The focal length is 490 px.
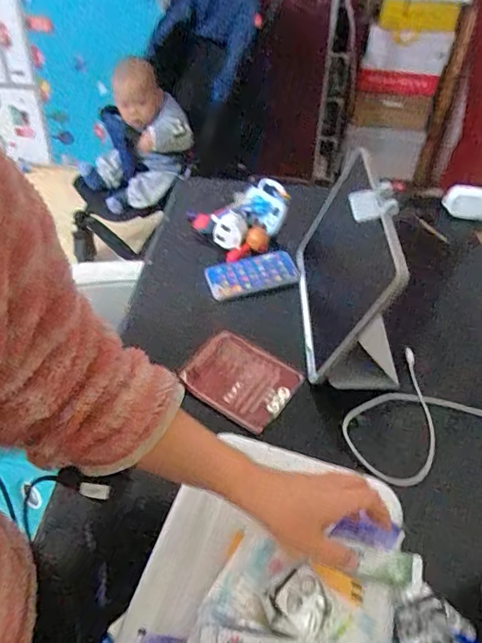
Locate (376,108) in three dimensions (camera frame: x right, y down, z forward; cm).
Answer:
(48.6, -76.3, 174.5)

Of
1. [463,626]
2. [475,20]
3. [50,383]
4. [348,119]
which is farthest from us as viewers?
[348,119]

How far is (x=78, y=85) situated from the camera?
1959 mm

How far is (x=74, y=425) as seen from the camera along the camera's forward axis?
0.400 metres

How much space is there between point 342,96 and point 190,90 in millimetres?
551

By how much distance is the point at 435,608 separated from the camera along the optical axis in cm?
50.2

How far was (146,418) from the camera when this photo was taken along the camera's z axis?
41.7cm

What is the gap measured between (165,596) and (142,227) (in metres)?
1.140

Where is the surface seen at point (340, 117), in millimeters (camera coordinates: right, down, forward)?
(370, -755, 1803)

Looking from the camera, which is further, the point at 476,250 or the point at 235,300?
the point at 476,250

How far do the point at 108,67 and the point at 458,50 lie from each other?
1275 mm

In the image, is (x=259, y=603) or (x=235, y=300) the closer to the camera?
(x=259, y=603)

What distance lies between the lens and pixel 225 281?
2.661 ft

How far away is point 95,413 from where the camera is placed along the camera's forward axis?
0.401m

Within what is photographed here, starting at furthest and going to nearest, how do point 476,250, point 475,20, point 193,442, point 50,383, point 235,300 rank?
point 475,20, point 476,250, point 235,300, point 193,442, point 50,383

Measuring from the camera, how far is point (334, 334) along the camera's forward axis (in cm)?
83.6

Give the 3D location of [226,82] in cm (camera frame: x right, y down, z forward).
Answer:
(-5.0, -79.8, 162.5)

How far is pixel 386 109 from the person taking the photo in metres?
1.722

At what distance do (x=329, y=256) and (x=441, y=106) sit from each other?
1170 millimetres

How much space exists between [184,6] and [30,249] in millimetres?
1668

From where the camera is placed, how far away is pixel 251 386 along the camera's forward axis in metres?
0.692

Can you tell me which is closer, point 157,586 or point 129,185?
point 157,586

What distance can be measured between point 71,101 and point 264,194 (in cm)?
151.4
